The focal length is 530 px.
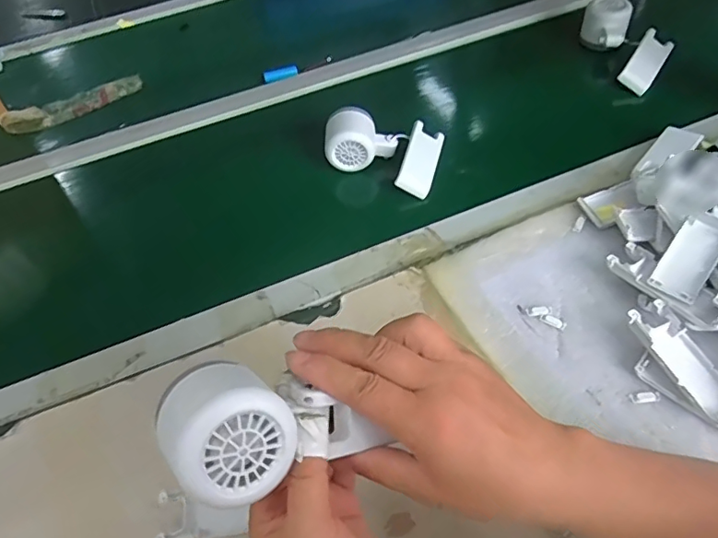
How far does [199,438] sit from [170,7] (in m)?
0.89

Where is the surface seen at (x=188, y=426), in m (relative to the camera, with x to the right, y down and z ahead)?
(-0.078, 0.072, 0.244)

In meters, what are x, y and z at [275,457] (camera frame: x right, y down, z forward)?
(-0.040, 0.090, 0.254)

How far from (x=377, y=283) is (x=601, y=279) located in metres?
0.21

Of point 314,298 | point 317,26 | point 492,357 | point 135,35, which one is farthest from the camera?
point 317,26

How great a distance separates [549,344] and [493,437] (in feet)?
0.78

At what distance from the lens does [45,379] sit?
0.50 m

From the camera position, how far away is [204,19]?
0.90 m

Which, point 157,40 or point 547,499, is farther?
point 157,40

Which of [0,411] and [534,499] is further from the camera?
[0,411]

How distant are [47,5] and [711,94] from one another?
1096mm

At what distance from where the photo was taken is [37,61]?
851mm

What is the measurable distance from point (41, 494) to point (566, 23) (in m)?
0.82

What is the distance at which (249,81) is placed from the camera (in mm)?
947

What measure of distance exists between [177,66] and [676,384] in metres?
0.86

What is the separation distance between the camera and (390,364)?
270 mm

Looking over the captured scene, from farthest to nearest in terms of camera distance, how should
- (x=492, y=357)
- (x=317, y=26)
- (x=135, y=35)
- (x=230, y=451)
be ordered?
(x=317, y=26), (x=135, y=35), (x=492, y=357), (x=230, y=451)

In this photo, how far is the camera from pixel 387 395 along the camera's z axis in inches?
10.36

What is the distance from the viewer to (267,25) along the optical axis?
937 mm

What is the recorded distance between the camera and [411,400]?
0.857ft

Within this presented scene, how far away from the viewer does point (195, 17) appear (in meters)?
0.90

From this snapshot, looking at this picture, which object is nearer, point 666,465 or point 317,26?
point 666,465

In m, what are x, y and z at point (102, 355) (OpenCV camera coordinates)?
(-0.237, 0.080, 0.493)
